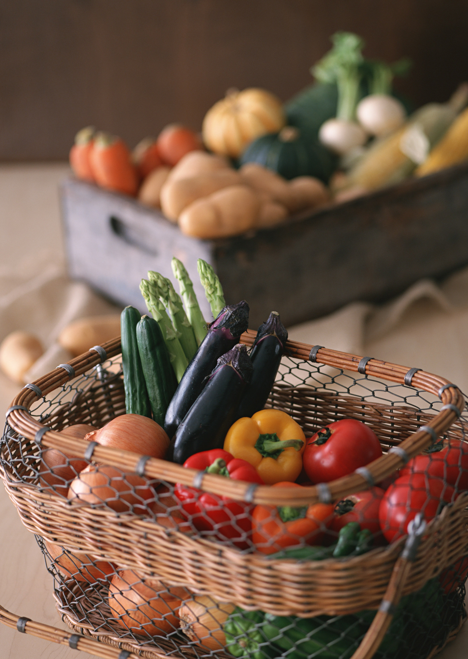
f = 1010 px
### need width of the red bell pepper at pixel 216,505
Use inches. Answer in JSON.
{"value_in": 3.4}

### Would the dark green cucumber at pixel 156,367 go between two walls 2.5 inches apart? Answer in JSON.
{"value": true}

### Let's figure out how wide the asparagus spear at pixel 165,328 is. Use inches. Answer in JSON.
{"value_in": 0.5}

